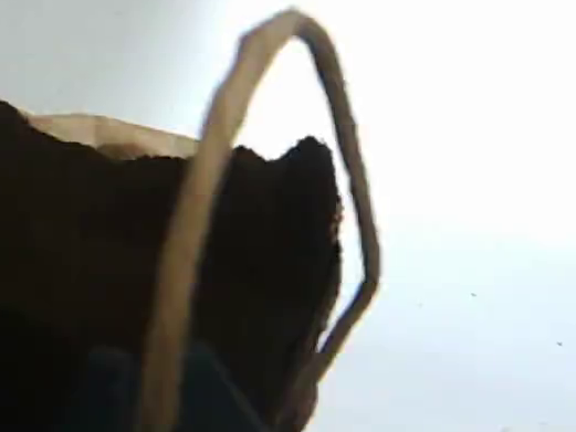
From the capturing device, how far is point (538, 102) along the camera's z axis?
0.624 meters

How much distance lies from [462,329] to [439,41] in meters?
0.216

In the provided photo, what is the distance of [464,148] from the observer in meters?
0.593

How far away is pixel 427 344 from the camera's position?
0.507 m

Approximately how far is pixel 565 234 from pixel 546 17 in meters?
0.181

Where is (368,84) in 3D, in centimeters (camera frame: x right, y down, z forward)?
(4.8, -8.0, 62.0)

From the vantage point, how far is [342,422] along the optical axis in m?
0.473

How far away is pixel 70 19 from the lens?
24.86 inches

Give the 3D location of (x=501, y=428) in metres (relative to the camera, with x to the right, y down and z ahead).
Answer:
(0.095, 0.097, 0.483)

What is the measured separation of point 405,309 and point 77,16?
0.941ft

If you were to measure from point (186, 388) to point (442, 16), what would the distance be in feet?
1.948

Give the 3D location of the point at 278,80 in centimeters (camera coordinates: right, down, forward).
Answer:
(-0.6, -8.3, 61.3)

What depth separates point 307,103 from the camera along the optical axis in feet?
1.980

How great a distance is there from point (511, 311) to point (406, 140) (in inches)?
4.74

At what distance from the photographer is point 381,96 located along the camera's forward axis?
2.018 feet

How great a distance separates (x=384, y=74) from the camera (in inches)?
24.68

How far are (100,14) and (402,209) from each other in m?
0.237

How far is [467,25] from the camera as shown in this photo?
0.664 meters
